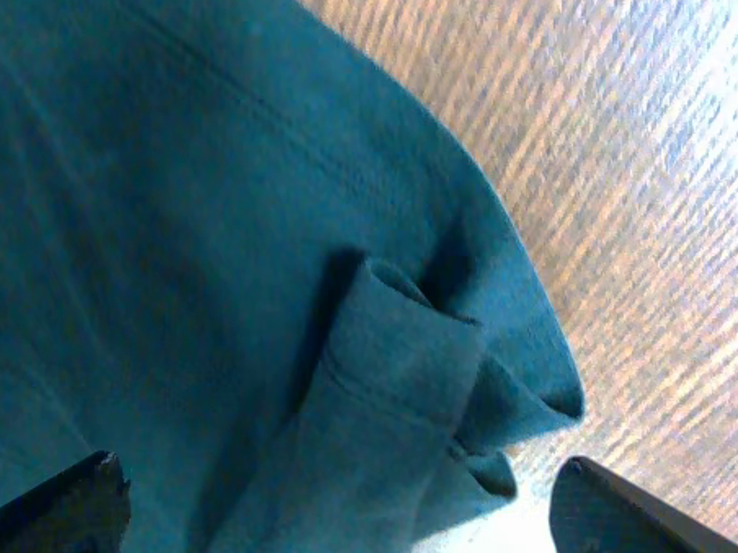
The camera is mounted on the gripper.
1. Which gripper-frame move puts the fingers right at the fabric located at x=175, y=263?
left by 4.5 centimetres / up by 1.7 centimetres / forward by 6.1 centimetres
